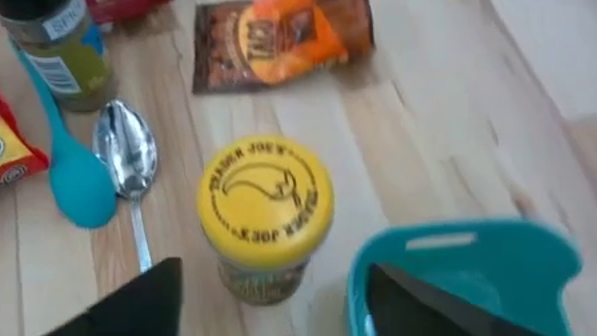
Toward the teal tub near (505, 280), the yellow lid near (264, 208) must move in the image in this vertical direction: down.
Toward the metal spoon near (129, 163), the teal tub near (505, 280) must move in the image in this vertical direction: up.
The horizontal direction the metal spoon near (129, 163) must move in the image to reach the yellow lid near (264, 208) is right.
the yellow lid near (264, 208) is the destination; in depth from the camera, the metal spoon near (129, 163) goes closer
Compared with the teal tub near (505, 280), the jaws are further to the left in the image.
Pushing the yellow lid near (264, 208) to the teal tub near (505, 280) moves it, in depth from the camera, farther
